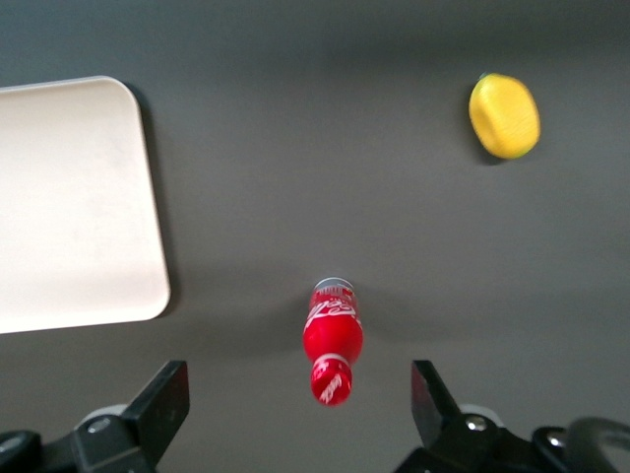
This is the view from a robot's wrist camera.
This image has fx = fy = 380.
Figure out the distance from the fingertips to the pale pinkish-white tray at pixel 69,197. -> 369 millimetres
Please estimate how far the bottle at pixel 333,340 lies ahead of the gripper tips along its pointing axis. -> 110 millimetres
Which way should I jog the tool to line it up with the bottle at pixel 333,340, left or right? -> Right
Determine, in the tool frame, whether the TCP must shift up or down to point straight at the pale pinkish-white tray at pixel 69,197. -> Up
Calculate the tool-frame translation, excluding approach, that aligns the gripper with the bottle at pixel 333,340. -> 19 millimetres to the right and 34 millimetres down
